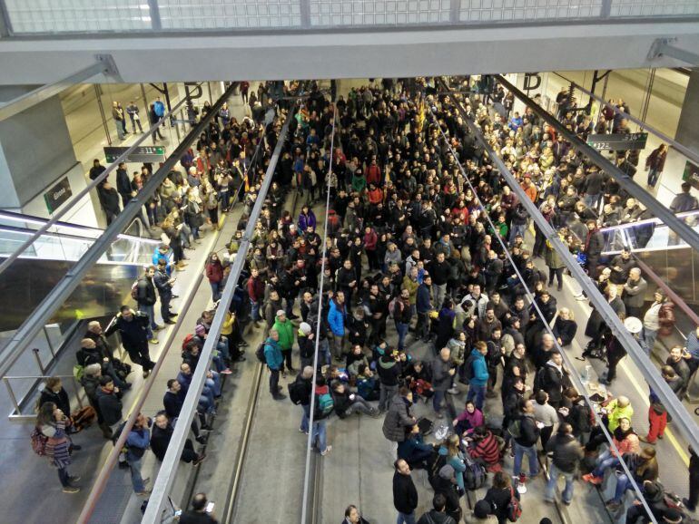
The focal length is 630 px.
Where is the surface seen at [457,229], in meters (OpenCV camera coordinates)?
(2.26, -0.68, 13.16)

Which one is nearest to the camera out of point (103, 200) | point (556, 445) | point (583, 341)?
point (556, 445)

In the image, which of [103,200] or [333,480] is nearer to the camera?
[333,480]

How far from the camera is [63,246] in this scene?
9.96 metres

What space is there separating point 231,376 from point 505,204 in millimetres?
7364

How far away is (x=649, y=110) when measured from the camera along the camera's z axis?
841 inches

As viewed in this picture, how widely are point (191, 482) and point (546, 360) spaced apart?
221 inches

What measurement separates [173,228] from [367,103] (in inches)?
456

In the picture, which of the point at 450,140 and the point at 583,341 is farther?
the point at 450,140

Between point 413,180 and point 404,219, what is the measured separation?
2423 millimetres

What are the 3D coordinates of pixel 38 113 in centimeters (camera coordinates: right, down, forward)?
(-508, -242, 1022)

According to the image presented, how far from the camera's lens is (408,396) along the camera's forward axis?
339 inches

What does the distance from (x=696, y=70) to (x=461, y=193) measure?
5.46m

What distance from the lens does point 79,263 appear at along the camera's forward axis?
4.83 m

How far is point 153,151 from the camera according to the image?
34.2 feet

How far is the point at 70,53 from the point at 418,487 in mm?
7122

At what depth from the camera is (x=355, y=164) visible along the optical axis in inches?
651

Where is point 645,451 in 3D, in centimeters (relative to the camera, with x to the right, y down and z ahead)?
(351, 224, 740)

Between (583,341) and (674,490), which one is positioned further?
(583,341)

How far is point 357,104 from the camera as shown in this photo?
76.8 ft

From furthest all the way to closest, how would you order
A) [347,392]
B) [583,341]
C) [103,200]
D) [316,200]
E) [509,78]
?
[509,78] → [316,200] → [103,200] → [583,341] → [347,392]

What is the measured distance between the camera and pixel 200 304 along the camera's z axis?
1298 cm

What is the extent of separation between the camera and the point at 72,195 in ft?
36.5
